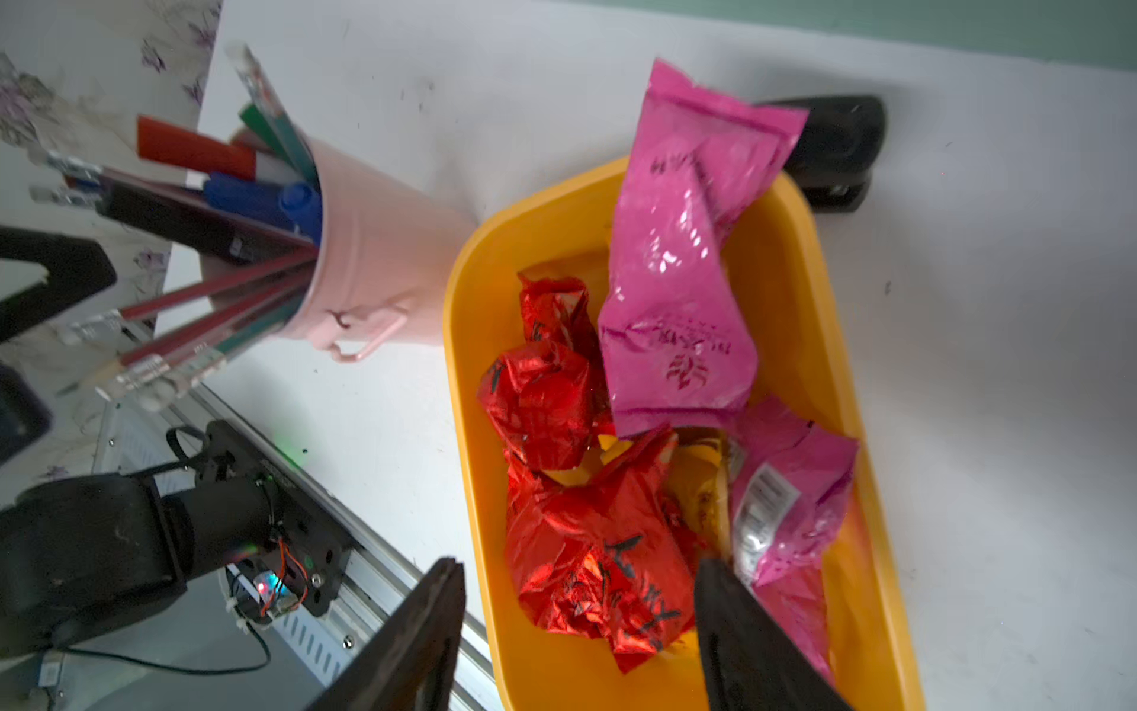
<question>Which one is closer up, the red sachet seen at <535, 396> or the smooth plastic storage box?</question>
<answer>red sachet</answer>
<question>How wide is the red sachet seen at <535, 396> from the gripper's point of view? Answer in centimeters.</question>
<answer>4.3</answer>
